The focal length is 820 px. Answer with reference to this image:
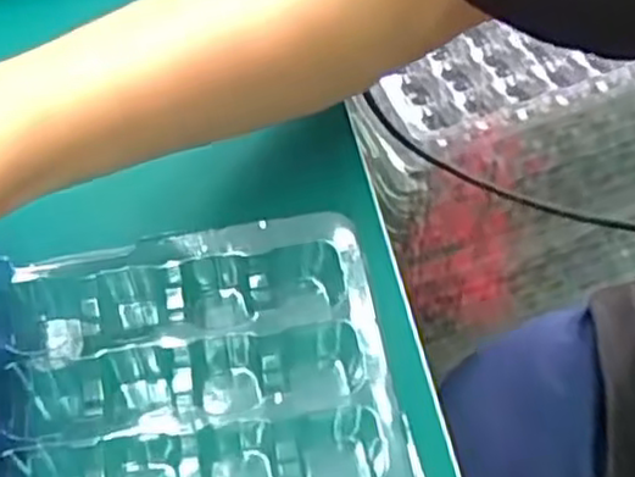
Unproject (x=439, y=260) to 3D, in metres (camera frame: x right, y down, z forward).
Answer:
(0.096, 0.017, 0.689)

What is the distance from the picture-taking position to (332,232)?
0.997ft

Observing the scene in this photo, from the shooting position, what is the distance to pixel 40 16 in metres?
0.422

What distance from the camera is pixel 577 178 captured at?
656 millimetres

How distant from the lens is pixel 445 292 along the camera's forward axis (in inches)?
29.53

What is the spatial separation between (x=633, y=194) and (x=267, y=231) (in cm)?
50.5

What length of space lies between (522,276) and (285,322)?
53.2cm

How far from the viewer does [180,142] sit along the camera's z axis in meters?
0.274

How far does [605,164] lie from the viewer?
0.653 metres

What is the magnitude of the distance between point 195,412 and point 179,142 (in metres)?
0.090

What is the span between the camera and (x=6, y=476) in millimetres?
261

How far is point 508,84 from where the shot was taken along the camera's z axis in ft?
1.887

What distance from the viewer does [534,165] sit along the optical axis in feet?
2.014

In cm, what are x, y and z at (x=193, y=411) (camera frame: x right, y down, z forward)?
(-4.1, 5.6, 27.0)

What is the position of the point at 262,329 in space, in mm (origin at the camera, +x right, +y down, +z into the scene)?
(-20, 31, 288)
